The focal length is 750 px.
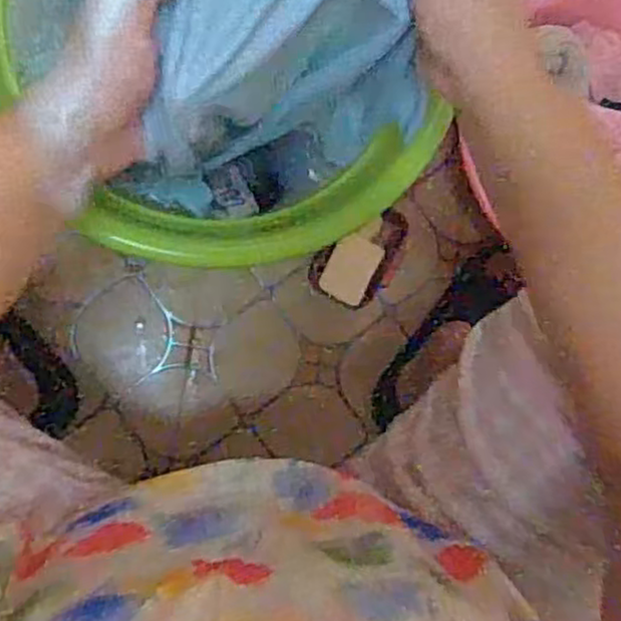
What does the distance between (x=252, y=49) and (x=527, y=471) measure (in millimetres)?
310

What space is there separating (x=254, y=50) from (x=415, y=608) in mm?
268

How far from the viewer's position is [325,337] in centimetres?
86.6

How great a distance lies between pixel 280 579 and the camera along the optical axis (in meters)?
0.365

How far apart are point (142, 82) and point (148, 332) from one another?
527mm

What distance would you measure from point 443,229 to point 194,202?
0.411 m

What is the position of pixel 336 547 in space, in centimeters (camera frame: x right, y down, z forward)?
(1.4, 12.3, 39.7)

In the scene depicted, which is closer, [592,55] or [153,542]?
[153,542]

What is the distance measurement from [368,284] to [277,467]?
15.28 inches

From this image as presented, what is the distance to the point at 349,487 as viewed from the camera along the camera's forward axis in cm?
48.6

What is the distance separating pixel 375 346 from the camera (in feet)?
2.871

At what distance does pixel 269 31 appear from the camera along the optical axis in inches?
13.76

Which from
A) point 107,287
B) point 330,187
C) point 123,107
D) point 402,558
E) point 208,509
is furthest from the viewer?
point 107,287

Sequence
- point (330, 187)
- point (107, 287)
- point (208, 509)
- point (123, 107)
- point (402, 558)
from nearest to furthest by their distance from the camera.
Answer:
point (123, 107), point (402, 558), point (208, 509), point (330, 187), point (107, 287)

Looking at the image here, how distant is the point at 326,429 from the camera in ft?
2.837

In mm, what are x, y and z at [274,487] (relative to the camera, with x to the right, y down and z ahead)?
(-22, 112, 485)

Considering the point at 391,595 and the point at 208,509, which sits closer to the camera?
the point at 391,595

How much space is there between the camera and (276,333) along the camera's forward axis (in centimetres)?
86.3

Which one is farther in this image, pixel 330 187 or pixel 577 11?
pixel 577 11

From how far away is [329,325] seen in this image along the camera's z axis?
86.4 centimetres

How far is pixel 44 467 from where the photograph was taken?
1.638 ft

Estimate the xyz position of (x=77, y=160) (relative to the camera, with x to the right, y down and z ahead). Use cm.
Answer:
(-10.7, -7.0, 34.8)

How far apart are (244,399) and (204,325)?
0.316ft
